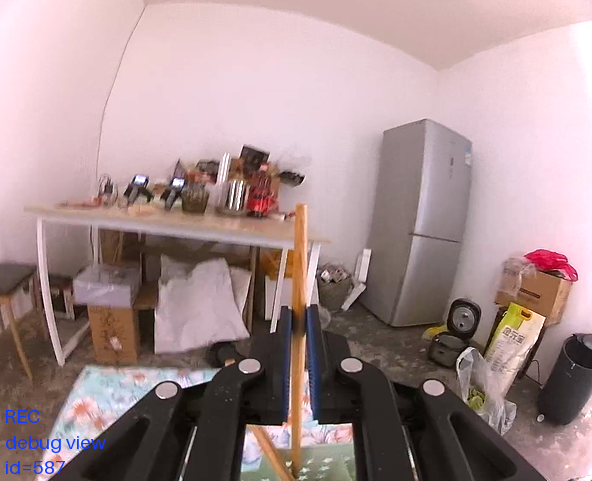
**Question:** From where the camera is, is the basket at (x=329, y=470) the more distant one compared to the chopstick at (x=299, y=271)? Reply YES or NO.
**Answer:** YES

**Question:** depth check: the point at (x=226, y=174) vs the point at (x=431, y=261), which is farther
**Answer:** The point at (x=431, y=261)

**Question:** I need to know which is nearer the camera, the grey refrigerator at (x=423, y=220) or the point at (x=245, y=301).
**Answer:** The point at (x=245, y=301)

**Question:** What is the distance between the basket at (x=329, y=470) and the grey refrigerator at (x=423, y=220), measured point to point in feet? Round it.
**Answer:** ~6 feet

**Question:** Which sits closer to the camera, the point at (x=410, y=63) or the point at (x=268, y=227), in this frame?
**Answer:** The point at (x=268, y=227)

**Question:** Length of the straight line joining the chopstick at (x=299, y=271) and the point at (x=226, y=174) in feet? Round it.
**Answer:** ~4 feet

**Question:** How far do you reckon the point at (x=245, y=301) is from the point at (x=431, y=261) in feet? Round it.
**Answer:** ~5 feet

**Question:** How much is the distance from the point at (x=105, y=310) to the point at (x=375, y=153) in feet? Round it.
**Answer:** ~8 feet

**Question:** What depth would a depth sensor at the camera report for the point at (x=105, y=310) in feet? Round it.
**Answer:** ~3 feet

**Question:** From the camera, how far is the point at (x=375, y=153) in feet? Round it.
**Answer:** ~7 feet

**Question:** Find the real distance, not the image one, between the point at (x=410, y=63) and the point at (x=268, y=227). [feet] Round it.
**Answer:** ~9 feet

